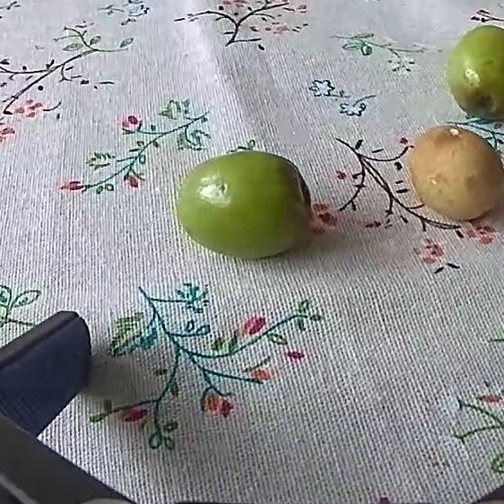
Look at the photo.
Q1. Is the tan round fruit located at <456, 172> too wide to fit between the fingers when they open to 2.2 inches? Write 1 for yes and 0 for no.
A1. 0

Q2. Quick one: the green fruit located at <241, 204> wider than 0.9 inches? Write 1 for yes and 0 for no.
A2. 1

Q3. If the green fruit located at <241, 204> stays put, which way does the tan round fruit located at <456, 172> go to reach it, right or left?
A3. Left

